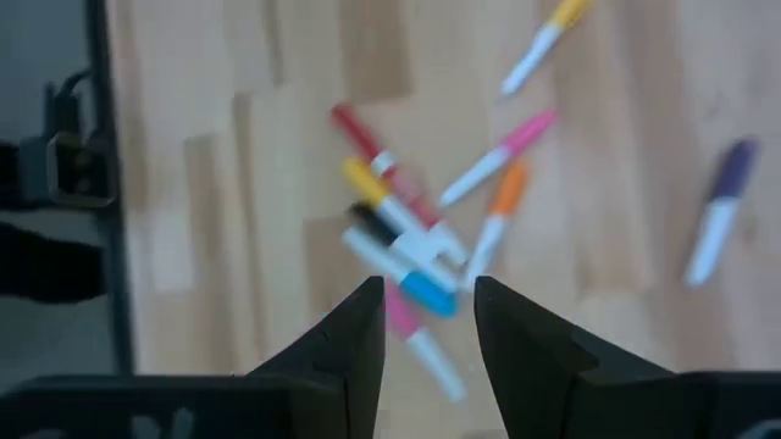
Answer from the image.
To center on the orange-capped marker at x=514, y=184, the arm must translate right.
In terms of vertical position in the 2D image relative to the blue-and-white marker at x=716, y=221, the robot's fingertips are further down.
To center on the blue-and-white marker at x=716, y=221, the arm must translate right.
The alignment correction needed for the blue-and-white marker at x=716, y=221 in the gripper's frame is 18.0 cm to the right and 2.5 cm down.
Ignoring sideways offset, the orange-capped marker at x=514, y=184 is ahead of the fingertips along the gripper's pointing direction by 14.6 cm.
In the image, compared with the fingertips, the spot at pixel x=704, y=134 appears higher.
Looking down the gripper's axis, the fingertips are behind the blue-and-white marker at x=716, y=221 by 12.0 cm.
